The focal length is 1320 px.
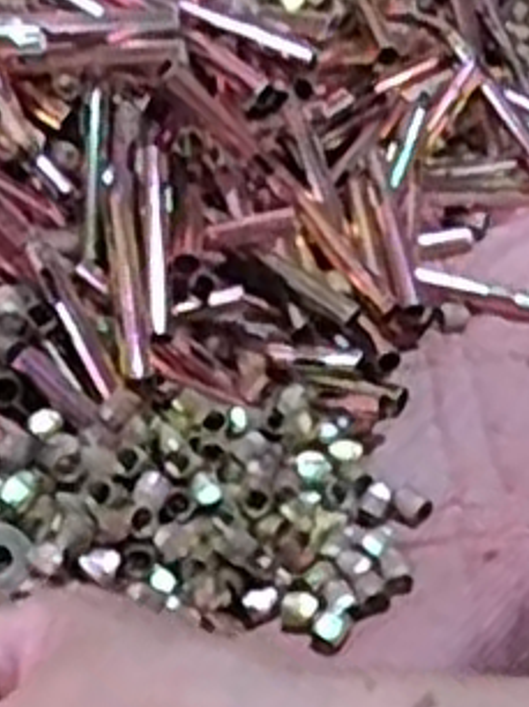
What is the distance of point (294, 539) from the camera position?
484 millimetres

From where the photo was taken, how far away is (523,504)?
50.7 cm

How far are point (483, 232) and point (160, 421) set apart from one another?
21.5cm

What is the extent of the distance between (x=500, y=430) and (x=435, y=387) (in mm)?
37

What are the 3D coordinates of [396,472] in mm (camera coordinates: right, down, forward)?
(52, 47, 518)

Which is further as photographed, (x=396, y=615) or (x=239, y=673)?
(x=396, y=615)

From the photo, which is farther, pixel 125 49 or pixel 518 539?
pixel 125 49

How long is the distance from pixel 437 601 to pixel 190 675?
16.5 cm

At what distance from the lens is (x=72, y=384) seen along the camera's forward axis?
506 millimetres

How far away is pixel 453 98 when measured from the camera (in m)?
0.646

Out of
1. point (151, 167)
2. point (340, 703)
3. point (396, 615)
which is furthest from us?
point (151, 167)

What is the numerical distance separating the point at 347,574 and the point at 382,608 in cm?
1.9

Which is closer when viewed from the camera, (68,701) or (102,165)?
(68,701)

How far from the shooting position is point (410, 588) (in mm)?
478

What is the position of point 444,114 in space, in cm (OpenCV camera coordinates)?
(8.7, -11.5, 64.9)

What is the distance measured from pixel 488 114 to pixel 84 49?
20.7cm

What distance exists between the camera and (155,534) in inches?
18.66

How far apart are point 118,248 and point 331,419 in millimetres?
108

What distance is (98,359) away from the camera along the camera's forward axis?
0.514 m

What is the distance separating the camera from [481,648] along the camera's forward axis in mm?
469

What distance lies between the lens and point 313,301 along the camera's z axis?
0.557 metres

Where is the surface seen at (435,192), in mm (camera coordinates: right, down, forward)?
(82, -76, 636)

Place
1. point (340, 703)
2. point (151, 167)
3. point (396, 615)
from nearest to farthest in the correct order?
point (340, 703) → point (396, 615) → point (151, 167)
